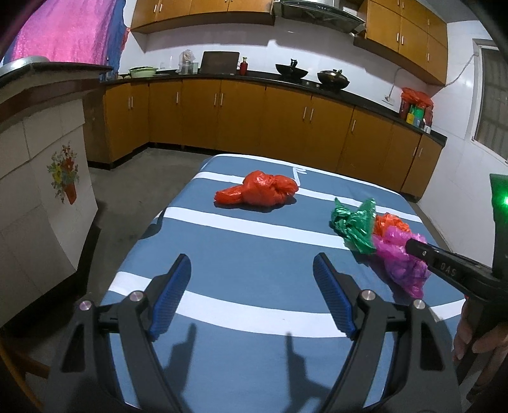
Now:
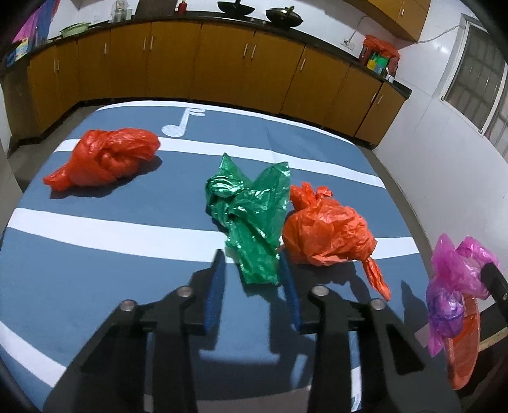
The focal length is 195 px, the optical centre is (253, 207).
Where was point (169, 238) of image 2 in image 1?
[316, 236]
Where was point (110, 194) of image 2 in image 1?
[271, 212]
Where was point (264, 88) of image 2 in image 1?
[322, 149]
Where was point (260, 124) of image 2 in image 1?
[341, 181]
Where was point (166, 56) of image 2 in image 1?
[235, 114]
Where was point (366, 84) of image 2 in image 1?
[408, 139]
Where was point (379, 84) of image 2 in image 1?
[419, 137]
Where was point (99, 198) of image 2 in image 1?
[264, 213]
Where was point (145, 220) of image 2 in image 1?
[300, 227]
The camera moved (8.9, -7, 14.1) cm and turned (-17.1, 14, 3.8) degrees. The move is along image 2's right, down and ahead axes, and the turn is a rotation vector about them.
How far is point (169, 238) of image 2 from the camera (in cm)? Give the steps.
In image 1: (316, 236)
Lens distortion: too large to triangulate
Estimated depth ~ 14.1 cm
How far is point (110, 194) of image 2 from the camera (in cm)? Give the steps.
In image 1: (271, 212)
Lens distortion: too large to triangulate
Estimated depth ~ 14.9 cm
